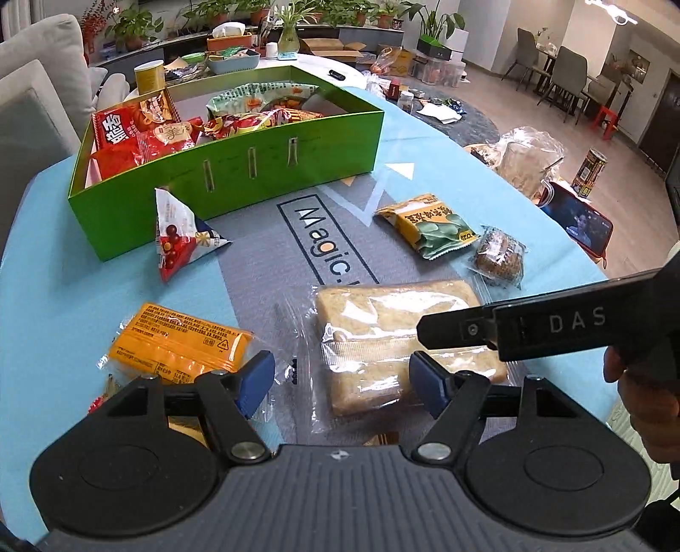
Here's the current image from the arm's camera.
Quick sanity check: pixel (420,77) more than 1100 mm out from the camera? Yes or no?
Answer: yes
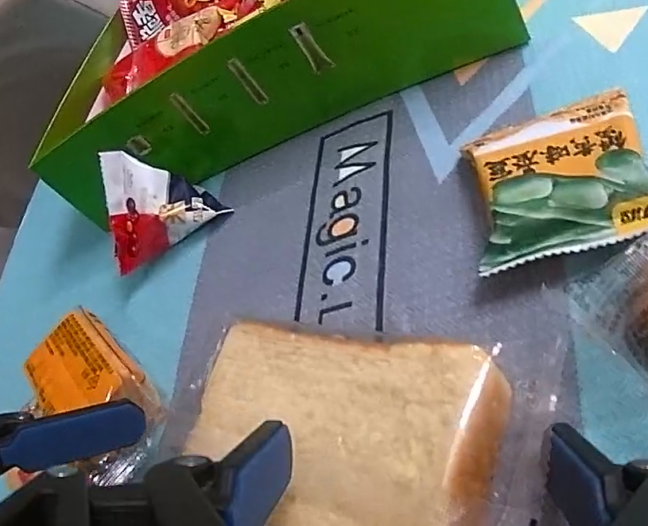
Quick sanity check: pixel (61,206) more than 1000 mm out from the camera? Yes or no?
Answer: no
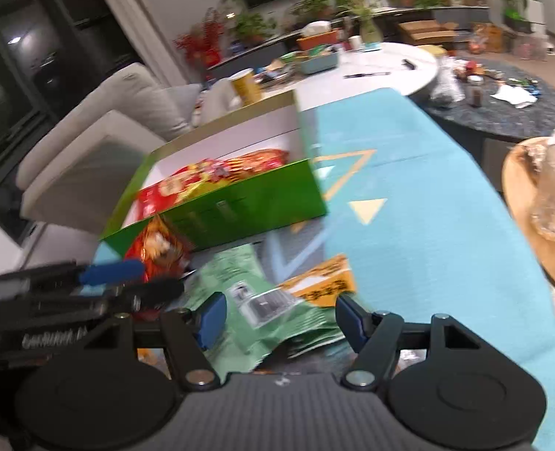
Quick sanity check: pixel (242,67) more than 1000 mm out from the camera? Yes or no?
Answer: yes
